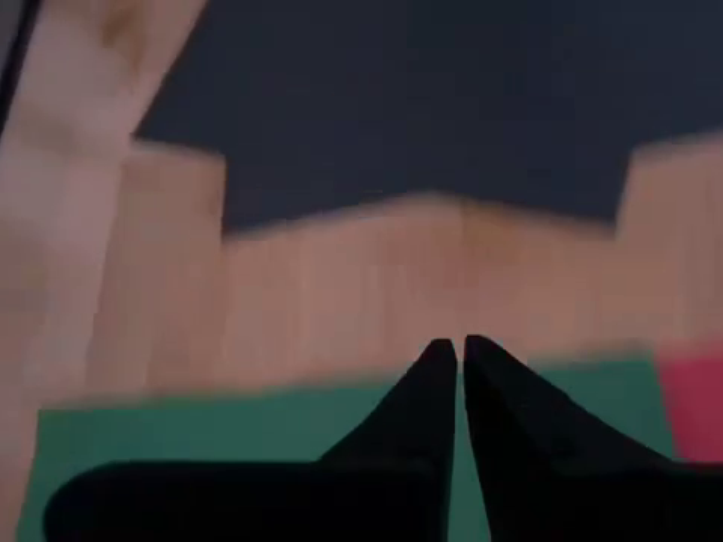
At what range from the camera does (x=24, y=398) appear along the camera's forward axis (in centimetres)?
29.1

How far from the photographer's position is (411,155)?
256 millimetres

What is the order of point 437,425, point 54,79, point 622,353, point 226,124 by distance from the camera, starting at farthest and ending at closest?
point 54,79 → point 226,124 → point 622,353 → point 437,425

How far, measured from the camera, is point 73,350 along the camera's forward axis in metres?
0.29

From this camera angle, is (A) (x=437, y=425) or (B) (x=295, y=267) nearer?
(A) (x=437, y=425)

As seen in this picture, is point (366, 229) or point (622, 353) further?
point (366, 229)

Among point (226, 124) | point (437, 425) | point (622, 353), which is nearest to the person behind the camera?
point (437, 425)

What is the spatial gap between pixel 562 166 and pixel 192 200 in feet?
0.68

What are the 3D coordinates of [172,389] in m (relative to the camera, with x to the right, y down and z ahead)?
(-0.096, 0.061, 0.259)

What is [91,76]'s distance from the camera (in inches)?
14.67

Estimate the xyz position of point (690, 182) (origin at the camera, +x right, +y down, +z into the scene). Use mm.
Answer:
(146, -39, 203)

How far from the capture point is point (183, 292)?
0.910 feet

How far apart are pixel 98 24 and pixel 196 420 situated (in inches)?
12.65

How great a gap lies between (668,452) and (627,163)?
0.415 feet

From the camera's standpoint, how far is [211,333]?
0.861ft

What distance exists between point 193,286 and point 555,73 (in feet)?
0.73

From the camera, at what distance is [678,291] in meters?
0.19

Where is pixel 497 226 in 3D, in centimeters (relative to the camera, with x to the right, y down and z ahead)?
(6.5, -2.1, 22.8)

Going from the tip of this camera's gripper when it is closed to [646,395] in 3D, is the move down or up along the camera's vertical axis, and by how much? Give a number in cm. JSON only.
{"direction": "down", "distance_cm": 3.0}

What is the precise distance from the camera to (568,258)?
0.21 metres

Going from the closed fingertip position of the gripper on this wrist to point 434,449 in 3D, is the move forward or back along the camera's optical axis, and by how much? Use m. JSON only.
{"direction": "back", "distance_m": 0.049}

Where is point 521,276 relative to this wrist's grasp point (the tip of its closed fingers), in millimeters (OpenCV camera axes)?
(52, -17, 108)

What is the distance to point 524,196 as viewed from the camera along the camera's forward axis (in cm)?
22.8

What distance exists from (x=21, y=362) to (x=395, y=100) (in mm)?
264

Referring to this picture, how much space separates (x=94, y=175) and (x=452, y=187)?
9.41 inches

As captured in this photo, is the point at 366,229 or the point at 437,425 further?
the point at 366,229

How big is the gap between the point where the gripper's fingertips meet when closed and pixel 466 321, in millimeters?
114
